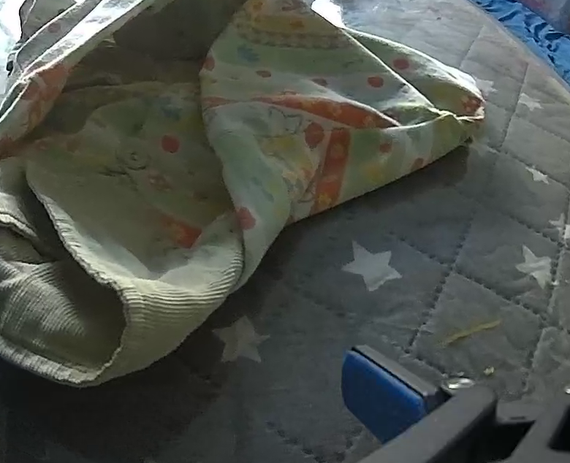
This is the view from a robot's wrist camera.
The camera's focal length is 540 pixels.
Q1. What's the length of the vector from the hem at (93,334) to the point at (462,58) in millimeters?
A1. 360

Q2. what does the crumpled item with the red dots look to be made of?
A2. soft fabric

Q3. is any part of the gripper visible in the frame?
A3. yes, at the bottom right

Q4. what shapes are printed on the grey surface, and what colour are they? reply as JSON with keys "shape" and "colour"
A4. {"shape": "star", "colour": "white"}

